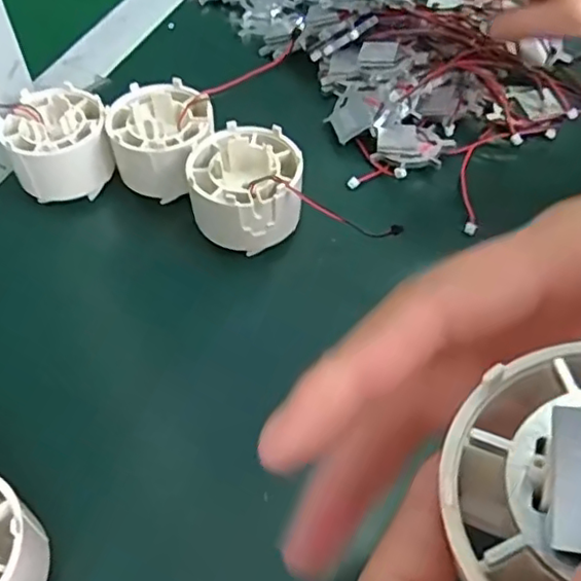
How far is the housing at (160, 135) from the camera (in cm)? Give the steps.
Endpoints: (162, 83), (162, 204)
Actual span ≈ 6.2 cm
Span in pixels = 204 - 83 = 121 px
Focal length ≈ 640 px
Distance = focal length · actual span / span in pixels = 640 · 6.2 / 121 = 32.8 cm
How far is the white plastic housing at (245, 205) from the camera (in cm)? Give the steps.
Endpoints: (247, 125), (247, 257)
Actual span ≈ 6.2 cm
Span in pixels = 257 - 125 = 132 px
Distance = focal length · actual span / span in pixels = 640 · 6.2 / 132 = 30.1 cm
